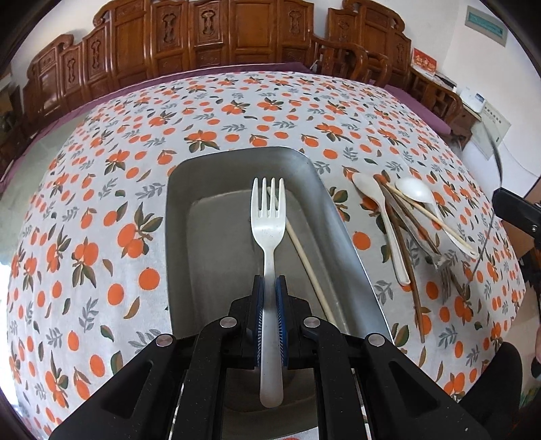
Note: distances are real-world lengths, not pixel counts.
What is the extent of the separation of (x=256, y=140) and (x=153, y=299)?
234 millimetres

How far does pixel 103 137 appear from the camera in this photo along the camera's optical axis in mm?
279

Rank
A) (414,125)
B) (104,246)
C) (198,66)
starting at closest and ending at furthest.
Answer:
(104,246) < (414,125) < (198,66)

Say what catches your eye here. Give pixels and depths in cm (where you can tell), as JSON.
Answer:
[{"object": "grey metal tray", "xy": [176, 220], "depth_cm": 15.5}, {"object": "pale chopstick", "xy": [304, 258], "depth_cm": 17.8}, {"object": "metal fork", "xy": [446, 278]}, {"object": "white plastic fork", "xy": [269, 210], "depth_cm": 17.0}, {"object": "orange-print tablecloth", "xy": [101, 203], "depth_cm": 19.9}]

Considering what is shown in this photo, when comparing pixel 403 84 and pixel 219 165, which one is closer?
pixel 219 165

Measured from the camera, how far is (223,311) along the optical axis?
0.15 meters

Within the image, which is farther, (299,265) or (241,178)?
(241,178)

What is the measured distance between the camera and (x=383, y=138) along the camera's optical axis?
12.65 inches

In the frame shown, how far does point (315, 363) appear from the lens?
64 millimetres

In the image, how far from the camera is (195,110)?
320 mm

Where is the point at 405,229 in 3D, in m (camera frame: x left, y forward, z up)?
(-0.162, 0.212, 0.000)

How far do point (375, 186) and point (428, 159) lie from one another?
0.23 metres

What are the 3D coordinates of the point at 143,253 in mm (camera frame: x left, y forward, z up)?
(122, 172, -22)

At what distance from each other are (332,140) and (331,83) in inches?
13.98

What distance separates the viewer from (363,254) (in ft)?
0.62

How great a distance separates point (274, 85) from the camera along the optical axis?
40.9 centimetres

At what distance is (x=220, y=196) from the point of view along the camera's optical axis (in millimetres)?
209

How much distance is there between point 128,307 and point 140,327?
23 mm
